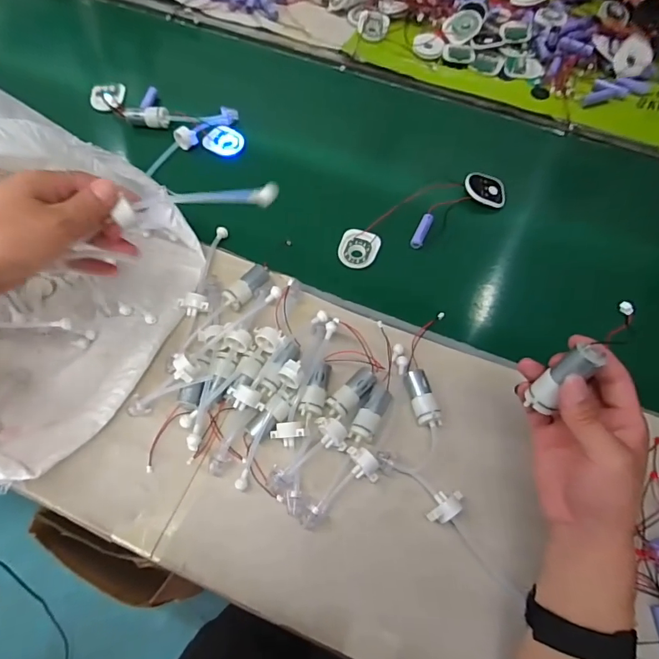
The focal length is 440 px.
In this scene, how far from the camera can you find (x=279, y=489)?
42.7 centimetres

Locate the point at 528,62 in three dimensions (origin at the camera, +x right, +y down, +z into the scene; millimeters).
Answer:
(317, -416, 767)

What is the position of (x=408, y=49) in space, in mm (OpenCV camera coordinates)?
(124, -439, 766)

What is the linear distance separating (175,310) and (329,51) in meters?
0.54

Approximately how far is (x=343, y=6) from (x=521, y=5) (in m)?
0.31

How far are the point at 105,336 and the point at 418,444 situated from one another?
0.39 meters

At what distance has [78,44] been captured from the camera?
41.69 inches

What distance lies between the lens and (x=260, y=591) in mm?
394

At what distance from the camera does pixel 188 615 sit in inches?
42.71

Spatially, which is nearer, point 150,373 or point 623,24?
point 150,373

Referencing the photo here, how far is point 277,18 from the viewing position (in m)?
0.82

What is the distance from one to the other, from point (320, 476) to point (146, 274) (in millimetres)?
342

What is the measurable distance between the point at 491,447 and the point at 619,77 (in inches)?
26.47

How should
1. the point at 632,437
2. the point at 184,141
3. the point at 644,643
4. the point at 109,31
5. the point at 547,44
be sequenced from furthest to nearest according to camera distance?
the point at 109,31 → the point at 547,44 → the point at 184,141 → the point at 644,643 → the point at 632,437

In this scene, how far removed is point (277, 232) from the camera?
68.1cm

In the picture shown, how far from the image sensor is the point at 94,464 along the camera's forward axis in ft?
1.47

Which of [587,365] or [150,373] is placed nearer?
[587,365]

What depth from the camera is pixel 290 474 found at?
43.1 cm

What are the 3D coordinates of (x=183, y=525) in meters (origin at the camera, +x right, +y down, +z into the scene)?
(-0.149, 0.201, 0.419)

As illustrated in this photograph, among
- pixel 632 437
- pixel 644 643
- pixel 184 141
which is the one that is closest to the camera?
pixel 632 437

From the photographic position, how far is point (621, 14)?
815 mm

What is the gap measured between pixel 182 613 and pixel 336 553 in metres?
0.95

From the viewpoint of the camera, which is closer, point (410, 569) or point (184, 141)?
point (410, 569)
